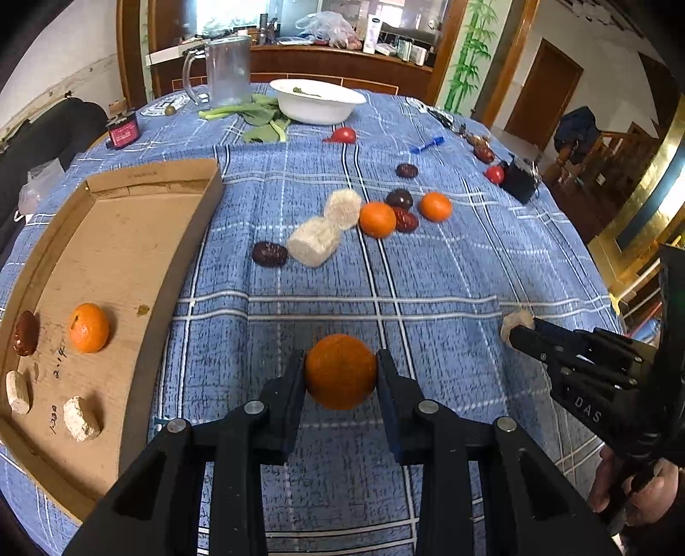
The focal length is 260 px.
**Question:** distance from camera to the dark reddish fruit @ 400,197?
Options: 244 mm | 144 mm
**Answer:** 244 mm

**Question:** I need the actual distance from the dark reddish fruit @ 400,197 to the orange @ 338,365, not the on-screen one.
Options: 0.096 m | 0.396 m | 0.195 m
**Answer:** 0.195 m

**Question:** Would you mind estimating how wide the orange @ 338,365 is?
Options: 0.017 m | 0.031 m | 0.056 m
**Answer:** 0.031 m

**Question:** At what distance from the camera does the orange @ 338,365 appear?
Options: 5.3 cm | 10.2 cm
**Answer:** 10.2 cm

